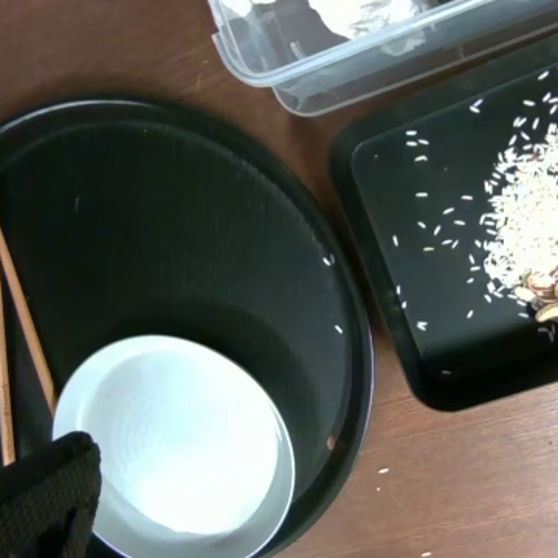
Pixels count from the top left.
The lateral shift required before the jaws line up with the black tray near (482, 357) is 9.8 centimetres to the right.
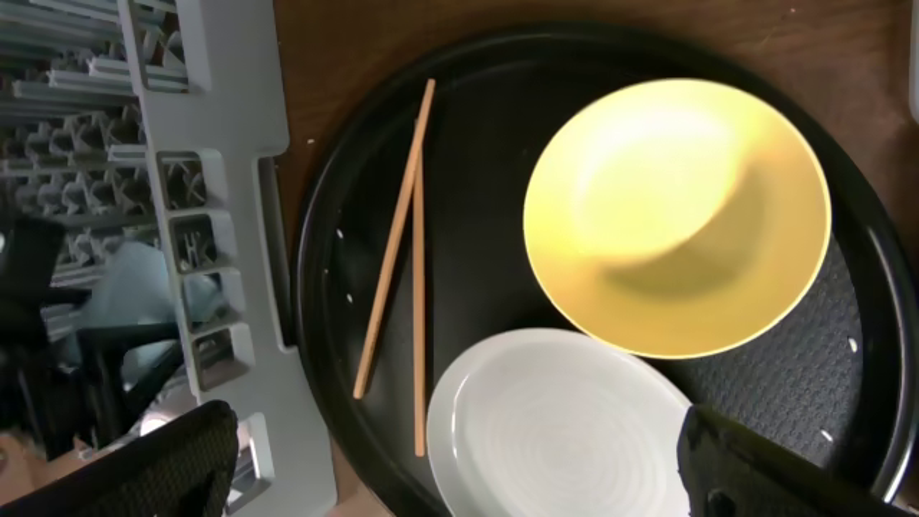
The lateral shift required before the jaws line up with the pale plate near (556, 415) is 6.2 centimetres to the right.
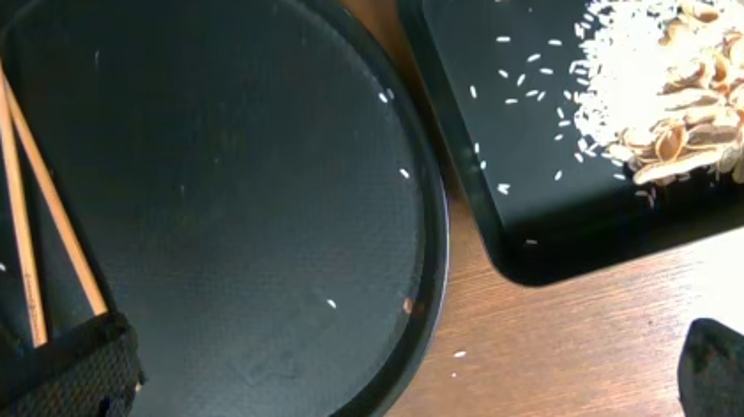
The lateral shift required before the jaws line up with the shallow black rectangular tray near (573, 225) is 9.7 centimetres to the right.
